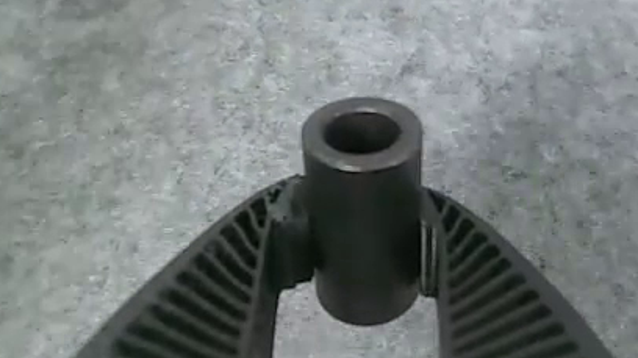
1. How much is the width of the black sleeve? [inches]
0.8 inches
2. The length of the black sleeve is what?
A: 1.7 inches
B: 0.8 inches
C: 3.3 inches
A
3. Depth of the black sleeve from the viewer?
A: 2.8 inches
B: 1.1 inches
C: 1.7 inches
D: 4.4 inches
D
